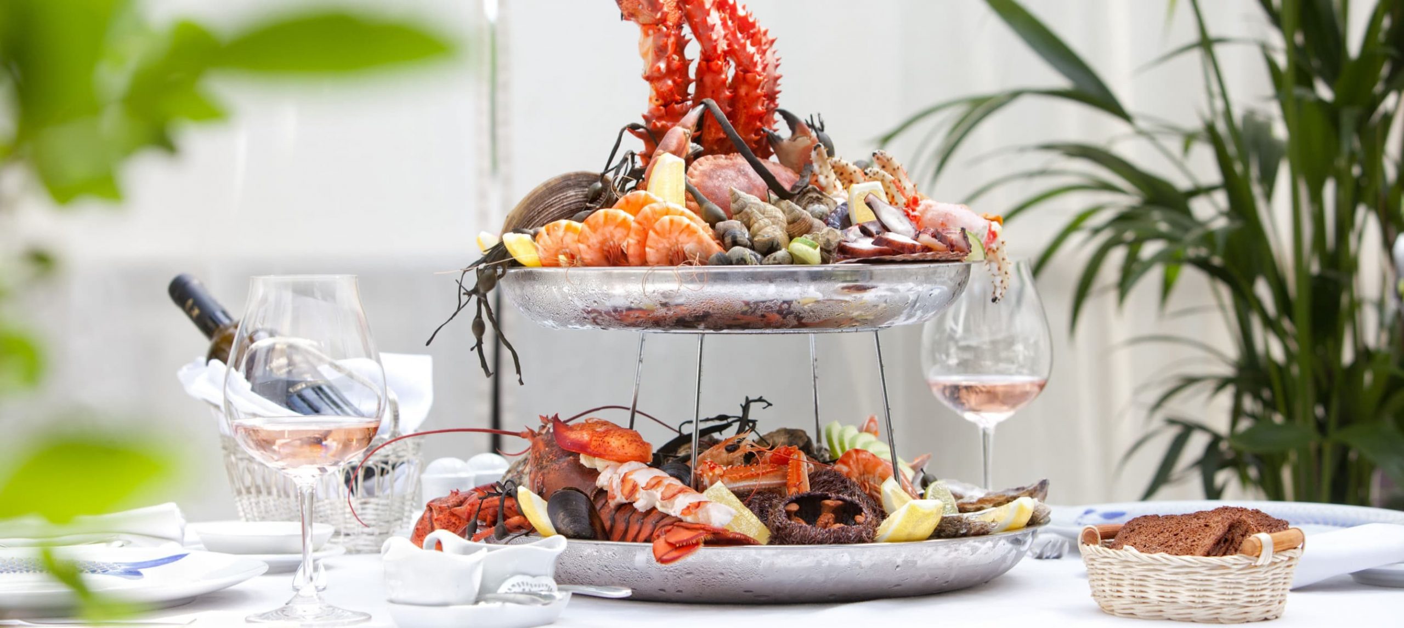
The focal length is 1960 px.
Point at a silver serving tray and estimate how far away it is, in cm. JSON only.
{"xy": [796, 569], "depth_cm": 142.7}
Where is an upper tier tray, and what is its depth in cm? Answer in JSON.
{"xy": [736, 296], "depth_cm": 146.6}
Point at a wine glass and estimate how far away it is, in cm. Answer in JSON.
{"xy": [989, 350], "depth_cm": 181.2}
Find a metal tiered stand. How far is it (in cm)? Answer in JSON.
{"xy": [763, 314], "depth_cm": 148.6}
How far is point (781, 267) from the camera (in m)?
1.45
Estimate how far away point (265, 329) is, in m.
1.44
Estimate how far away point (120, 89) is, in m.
0.63
